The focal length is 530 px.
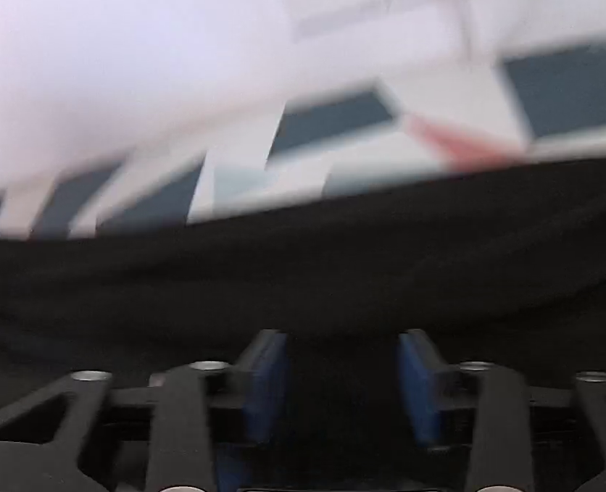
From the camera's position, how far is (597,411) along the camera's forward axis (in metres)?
0.072

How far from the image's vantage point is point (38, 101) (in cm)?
49.9

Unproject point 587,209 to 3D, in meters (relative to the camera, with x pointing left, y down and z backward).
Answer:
(-0.125, -0.015, -0.216)

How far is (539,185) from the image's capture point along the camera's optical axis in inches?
9.47

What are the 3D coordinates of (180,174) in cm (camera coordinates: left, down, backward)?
(10.2, -5.8, -44.0)

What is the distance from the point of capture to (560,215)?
0.224 m

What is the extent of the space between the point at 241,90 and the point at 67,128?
7.84 inches

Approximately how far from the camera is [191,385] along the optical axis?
0.289 ft

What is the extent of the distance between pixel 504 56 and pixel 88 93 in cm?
38.0

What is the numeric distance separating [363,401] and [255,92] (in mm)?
321

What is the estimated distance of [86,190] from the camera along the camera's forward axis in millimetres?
492

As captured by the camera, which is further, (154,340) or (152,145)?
(152,145)

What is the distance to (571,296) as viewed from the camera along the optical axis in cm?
20.5

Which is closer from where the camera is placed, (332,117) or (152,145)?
(332,117)

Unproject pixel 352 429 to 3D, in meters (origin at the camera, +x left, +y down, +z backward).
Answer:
(-0.019, 0.075, -0.213)

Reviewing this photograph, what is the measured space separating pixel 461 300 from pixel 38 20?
0.443m

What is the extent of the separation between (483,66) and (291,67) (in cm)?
15.8

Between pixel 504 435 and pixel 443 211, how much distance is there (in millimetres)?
196

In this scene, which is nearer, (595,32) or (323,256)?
(323,256)

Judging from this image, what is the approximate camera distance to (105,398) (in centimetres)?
8.3

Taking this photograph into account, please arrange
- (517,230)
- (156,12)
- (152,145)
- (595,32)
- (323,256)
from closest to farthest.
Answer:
(517,230) → (323,256) → (595,32) → (156,12) → (152,145)

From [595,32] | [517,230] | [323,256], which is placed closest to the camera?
[517,230]

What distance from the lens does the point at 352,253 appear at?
0.268m
